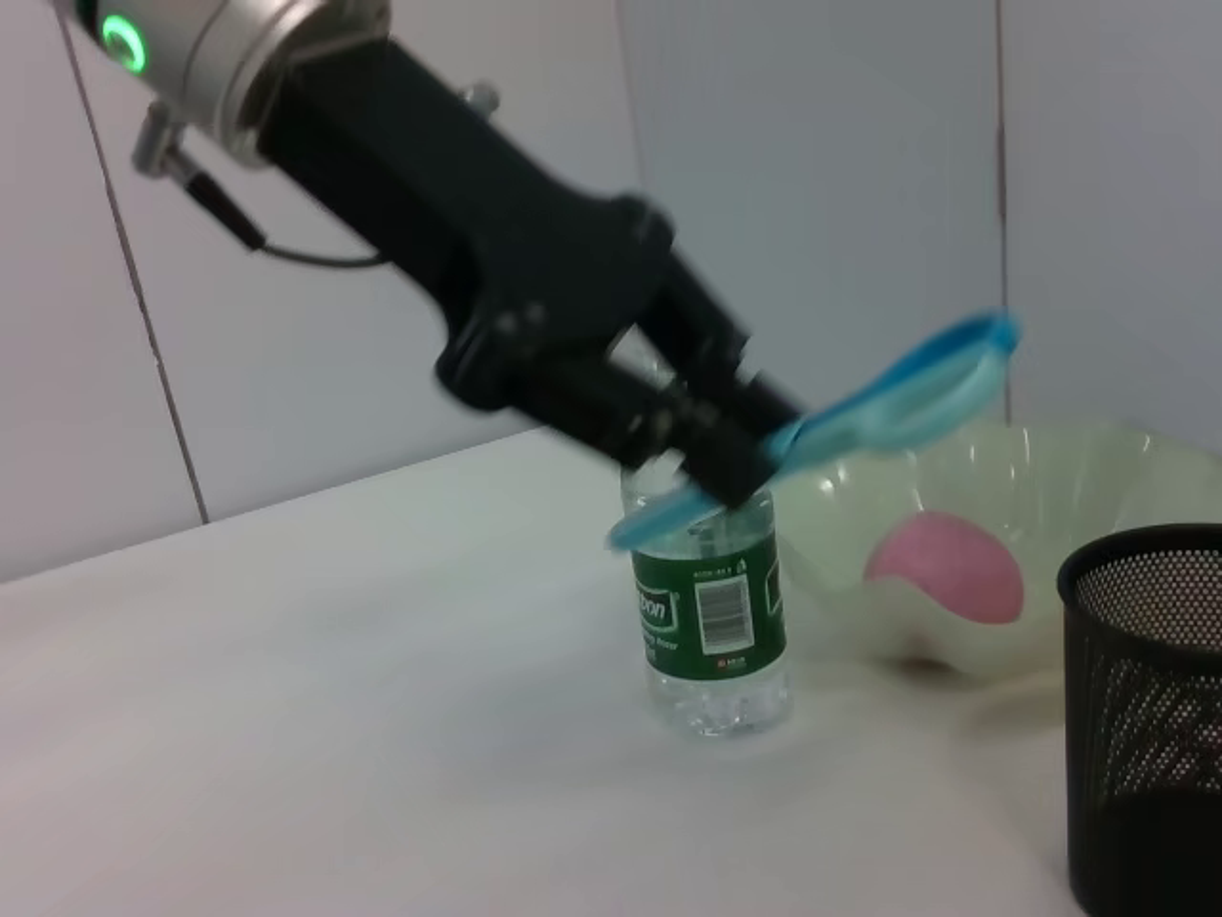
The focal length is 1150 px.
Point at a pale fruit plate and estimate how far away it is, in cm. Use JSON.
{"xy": [1079, 488], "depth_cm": 57.5}
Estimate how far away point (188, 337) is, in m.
0.807
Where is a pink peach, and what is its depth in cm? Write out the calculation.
Pixel: (946, 570)
Endpoints: (886, 537), (1022, 592)
Size in the image = √((1022 - 886)² + (592 - 537)²) = 147 px
Physical size ≈ 5.9 cm
Distance from the camera = focal length · physical size / size in the image = 1150 · 5.9 / 147 = 46.2 cm
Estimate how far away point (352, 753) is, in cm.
50.5
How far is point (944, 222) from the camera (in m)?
0.650
